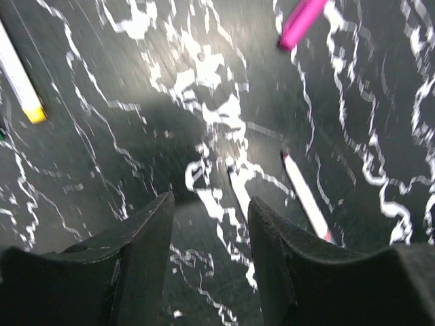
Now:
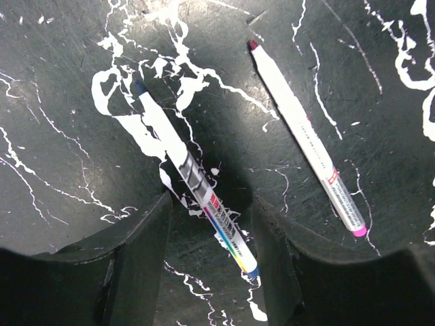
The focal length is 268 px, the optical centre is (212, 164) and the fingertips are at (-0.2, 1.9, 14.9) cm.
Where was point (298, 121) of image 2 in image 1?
[308, 200]
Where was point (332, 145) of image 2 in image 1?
[326, 215]
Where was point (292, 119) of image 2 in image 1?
[303, 199]
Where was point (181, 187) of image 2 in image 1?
[229, 239]
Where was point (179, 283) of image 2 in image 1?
[215, 314]
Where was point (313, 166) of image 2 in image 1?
[315, 228]
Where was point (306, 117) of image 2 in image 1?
[312, 198]
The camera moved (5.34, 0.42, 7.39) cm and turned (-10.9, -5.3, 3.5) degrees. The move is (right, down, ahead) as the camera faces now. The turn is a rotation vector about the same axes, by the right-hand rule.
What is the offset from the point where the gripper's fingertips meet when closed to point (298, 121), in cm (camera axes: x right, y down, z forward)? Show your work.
In image 1: (308, 200)
Lens distortion: small
With the camera's turn undone = (308, 200) rotated by (10.9, 5.3, -3.5) degrees = (337, 142)
Disparity in x = 337 - 298 = 39 px
Pixels from centre = 337 - 212 = 125 px
Depth = (focal length * move right - pixels from centre * move ahead) / disparity = (268 * 5.34 - 125 * 7.39) / 39 = (1431.12 - 923.75) / 39 = 507.37 / 39 = 13.0 cm
Right of the camera = (x - centre x) * depth / focal length = (298 - 212) * 13.0 / 268 = 4.2 cm
Down from the camera = (y - centre y) * depth / focal length = (121 - 164) * 13.0 / 268 = -2.1 cm
From the fingertips = (right, down, depth) - fingertips = (4.2, -2.1, 13.0) - (-0.2, 1.9, 14.9) = (4.4, -4.0, -1.9) cm
Between the fingers? no
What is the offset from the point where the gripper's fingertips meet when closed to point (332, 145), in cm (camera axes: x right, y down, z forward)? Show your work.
In image 1: (326, 215)
Lens distortion: small
With the camera's turn undone = (326, 215) rotated by (10.9, 5.3, -3.5) degrees = (356, 157)
Disparity in x = 356 - 332 = 24 px
Pixels from centre = 356 - 212 = 144 px
Depth = (focal length * move right - pixels from centre * move ahead) / disparity = (268 * 5.34 - 144 * 7.39) / 24 = (1431.12 - 1064.16) / 24 = 366.96 / 24 = 15.3 cm
Right of the camera = (x - centre x) * depth / focal length = (332 - 212) * 15.3 / 268 = 6.9 cm
Down from the camera = (y - centre y) * depth / focal length = (145 - 164) * 15.3 / 268 = -1.1 cm
From the fingertips = (right, down, depth) - fingertips = (6.9, -1.1, 15.3) - (-0.2, 1.9, 14.9) = (7.1, -3.0, 0.4) cm
Between the fingers? no
